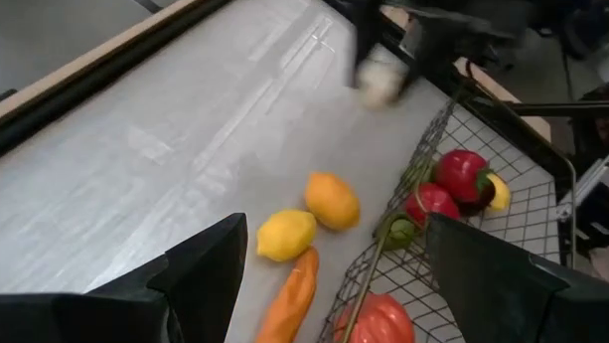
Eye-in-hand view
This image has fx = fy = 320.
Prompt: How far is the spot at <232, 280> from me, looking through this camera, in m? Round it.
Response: 0.09 meters from the camera.

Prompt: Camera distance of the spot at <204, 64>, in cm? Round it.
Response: It's about 45 centimeters away.

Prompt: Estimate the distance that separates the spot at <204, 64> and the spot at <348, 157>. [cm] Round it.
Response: Roughly 24 centimeters in a straight line.

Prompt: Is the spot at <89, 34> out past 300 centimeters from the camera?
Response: No

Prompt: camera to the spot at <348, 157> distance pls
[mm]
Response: Roughly 478 millimeters from the viewpoint.

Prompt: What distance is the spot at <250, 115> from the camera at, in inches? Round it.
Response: Looks like 17 inches.

